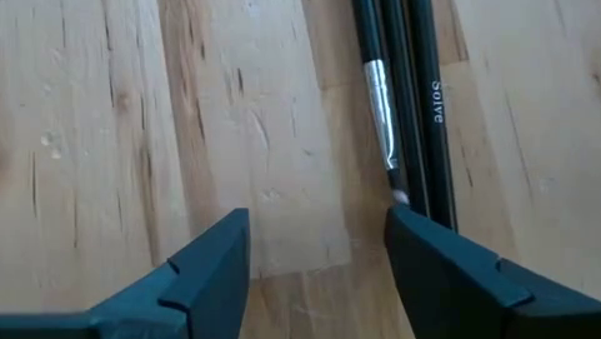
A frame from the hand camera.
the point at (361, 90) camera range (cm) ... 11.6
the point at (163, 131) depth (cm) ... 11.8
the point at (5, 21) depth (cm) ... 12.3
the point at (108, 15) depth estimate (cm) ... 12.2
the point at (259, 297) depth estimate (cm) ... 11.3
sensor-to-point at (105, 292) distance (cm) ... 11.5
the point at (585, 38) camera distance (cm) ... 11.4
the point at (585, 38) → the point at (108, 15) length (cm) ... 14.1
